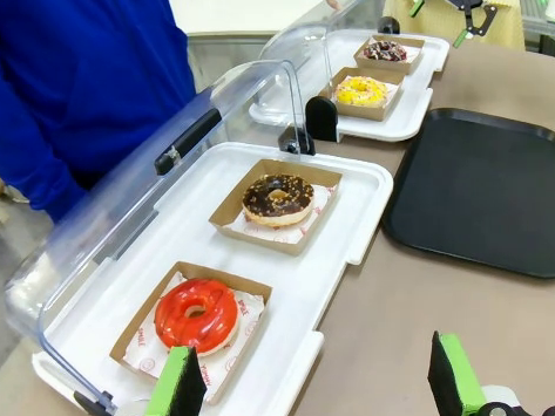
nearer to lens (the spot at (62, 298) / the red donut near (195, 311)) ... the spot at (62, 298)
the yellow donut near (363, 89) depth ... 750 mm
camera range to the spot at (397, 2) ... 1446 mm
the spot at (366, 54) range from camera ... 862 mm
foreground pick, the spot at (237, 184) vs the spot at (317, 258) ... the spot at (317, 258)
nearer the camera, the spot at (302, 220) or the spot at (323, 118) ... the spot at (302, 220)
